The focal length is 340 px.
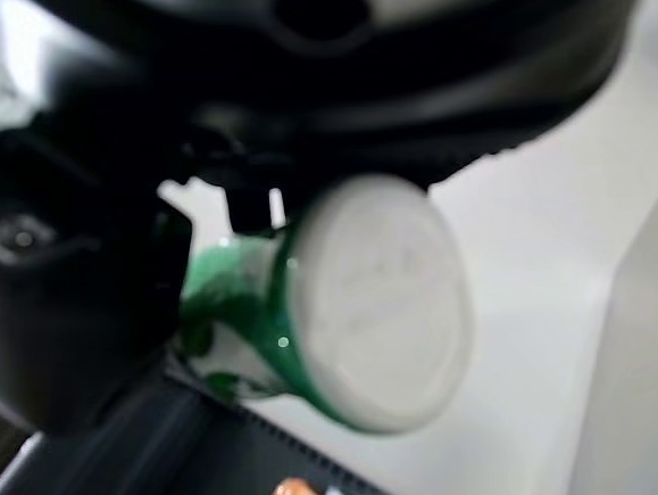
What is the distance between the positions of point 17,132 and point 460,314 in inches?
3.19

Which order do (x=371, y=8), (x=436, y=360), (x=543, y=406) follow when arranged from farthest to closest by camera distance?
(x=543, y=406)
(x=436, y=360)
(x=371, y=8)

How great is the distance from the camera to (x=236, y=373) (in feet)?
0.245

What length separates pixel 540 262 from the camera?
64.7 centimetres

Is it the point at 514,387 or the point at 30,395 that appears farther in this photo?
the point at 514,387

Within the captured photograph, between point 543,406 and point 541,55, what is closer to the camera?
point 541,55

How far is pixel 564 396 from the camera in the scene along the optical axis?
51.0cm

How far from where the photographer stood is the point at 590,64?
47 mm

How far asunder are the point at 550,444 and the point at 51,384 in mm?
627

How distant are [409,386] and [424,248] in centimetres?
2.6

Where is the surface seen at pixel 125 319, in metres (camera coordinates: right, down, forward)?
(-0.038, 0.014, 0.065)

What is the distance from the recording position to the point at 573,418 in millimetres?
490

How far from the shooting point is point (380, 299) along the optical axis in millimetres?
61

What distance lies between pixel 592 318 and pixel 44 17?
71.8 cm

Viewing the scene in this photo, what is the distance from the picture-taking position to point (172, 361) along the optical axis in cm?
8.6

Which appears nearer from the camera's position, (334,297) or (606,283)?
(334,297)

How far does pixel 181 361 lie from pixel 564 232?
763mm

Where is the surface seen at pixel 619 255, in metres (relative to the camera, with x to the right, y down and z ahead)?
(0.521, 0.014, 0.595)

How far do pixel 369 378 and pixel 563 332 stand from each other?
2.140ft

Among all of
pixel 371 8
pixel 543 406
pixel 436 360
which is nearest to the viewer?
pixel 371 8

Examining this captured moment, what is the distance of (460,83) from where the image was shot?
0.047m

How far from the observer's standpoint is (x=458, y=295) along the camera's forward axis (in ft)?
0.225

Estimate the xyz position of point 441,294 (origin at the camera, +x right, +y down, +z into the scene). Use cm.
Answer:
(2.2, 0.9, 6.7)
